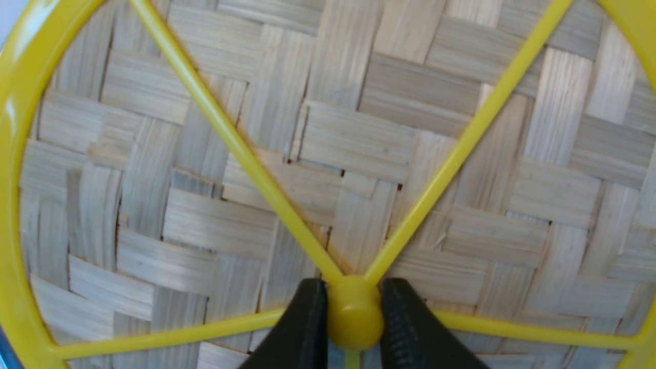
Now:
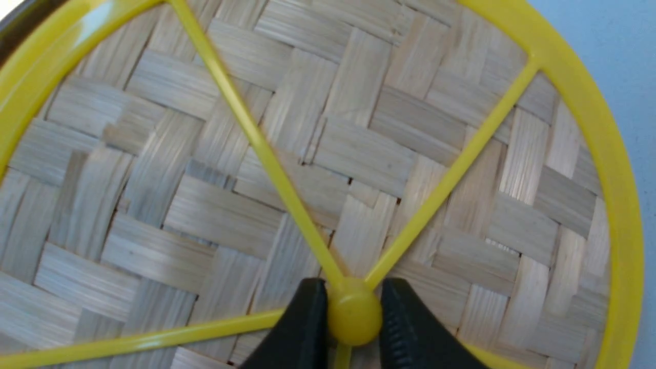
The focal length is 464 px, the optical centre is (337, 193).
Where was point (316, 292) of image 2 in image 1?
on the gripper
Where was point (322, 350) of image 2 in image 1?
on the gripper
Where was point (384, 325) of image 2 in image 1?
on the gripper
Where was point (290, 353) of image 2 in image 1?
on the gripper
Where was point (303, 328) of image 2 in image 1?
on the gripper
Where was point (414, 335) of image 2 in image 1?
on the gripper
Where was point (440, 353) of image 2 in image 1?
on the gripper
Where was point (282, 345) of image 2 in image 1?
on the gripper
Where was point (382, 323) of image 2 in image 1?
on the gripper
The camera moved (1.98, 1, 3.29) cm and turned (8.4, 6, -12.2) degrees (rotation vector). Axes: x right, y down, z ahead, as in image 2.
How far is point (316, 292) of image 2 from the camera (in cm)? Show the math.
Match in image 1: it moves with the camera, so can't triangulate
Depth by eye ≈ 10.4 cm
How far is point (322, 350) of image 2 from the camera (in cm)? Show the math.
Match in image 1: it moves with the camera, so can't triangulate
Depth by eye ≈ 9.5 cm
